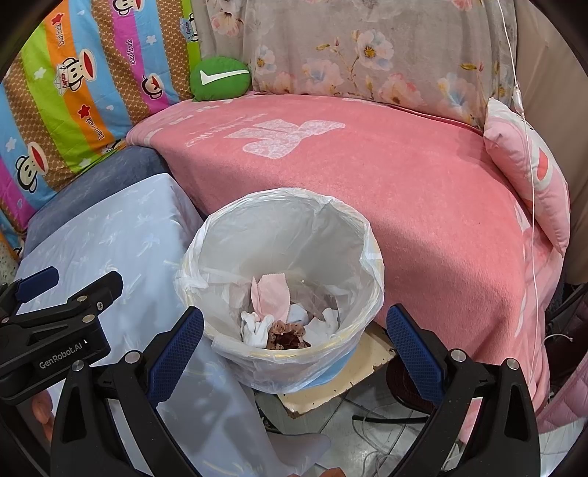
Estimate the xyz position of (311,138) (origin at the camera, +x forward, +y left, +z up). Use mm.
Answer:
(464, -35, 241)

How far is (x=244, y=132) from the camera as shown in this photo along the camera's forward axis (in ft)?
1.703

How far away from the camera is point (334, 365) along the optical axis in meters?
0.253

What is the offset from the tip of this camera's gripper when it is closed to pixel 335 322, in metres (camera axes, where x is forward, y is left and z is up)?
(0.237, -0.066, -0.091)

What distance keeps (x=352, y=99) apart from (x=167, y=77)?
96.0 centimetres

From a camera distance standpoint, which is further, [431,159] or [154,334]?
[431,159]

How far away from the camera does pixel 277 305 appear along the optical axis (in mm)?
398

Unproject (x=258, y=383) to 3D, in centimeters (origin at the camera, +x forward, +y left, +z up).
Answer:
(22.5, 4.2, -15.7)

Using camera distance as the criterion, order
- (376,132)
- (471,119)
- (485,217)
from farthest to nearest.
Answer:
(471,119)
(376,132)
(485,217)

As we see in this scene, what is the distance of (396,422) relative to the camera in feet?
1.860

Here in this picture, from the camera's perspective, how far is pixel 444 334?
278 mm

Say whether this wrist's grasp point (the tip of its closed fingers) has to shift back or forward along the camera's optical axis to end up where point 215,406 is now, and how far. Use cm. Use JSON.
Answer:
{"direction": "forward", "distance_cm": 3.5}

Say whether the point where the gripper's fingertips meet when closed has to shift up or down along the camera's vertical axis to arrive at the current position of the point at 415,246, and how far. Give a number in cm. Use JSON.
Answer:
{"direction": "up", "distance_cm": 3.7}

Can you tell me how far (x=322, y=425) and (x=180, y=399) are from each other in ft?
2.459

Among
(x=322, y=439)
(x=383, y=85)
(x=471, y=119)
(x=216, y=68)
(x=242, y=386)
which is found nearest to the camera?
(x=242, y=386)

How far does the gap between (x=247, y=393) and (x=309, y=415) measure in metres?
0.697

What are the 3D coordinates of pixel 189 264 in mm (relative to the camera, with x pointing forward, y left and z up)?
(262, 132, -21)

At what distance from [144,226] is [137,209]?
82mm

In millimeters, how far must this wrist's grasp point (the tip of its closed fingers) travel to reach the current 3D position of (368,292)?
139

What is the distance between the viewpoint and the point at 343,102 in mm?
704

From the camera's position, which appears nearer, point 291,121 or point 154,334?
point 154,334

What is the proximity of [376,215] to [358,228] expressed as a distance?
0.102ft

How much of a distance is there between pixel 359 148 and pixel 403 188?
158 mm

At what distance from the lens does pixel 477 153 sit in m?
0.428

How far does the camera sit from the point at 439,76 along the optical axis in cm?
49.6

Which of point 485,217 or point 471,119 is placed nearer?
point 485,217

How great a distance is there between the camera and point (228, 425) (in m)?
0.153
